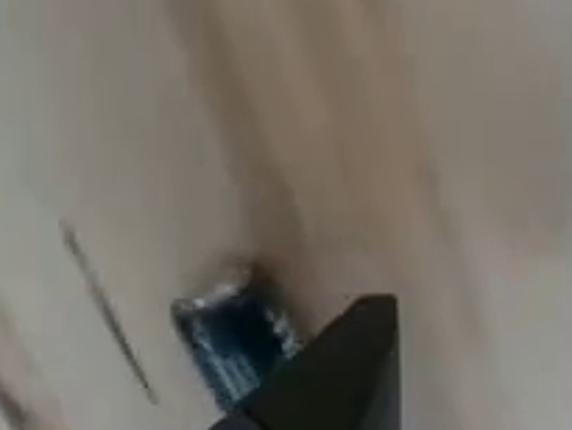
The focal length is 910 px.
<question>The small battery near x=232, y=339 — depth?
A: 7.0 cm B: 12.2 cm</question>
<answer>B: 12.2 cm</answer>
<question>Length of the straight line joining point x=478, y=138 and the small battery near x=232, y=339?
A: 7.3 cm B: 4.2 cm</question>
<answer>B: 4.2 cm</answer>
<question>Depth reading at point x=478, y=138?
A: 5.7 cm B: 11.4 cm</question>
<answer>B: 11.4 cm</answer>
